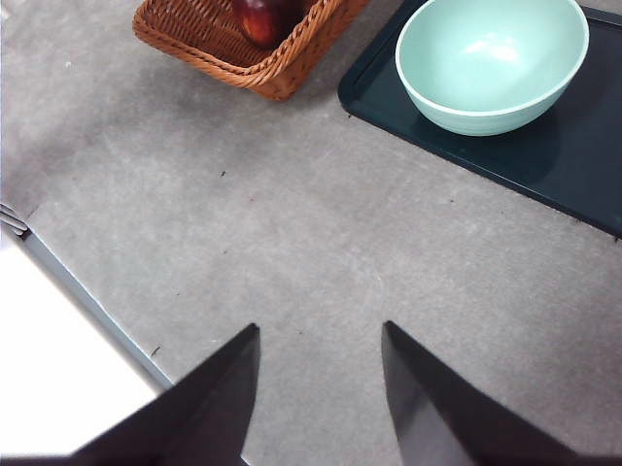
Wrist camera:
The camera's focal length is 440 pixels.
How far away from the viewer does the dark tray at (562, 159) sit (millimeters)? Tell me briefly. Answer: Roughly 304 mm from the viewpoint.
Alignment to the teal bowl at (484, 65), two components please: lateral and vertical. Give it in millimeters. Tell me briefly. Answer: Move the gripper 132 mm right and 69 mm up.
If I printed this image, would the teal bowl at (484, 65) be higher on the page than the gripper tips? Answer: Yes.
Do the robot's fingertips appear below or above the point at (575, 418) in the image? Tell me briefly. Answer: The robot's fingertips appear above the point at (575, 418) in the image.
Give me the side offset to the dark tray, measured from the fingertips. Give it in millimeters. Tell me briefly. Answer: Something like 168 mm right.
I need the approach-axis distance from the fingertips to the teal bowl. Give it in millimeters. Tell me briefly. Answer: About 271 mm, forward only.
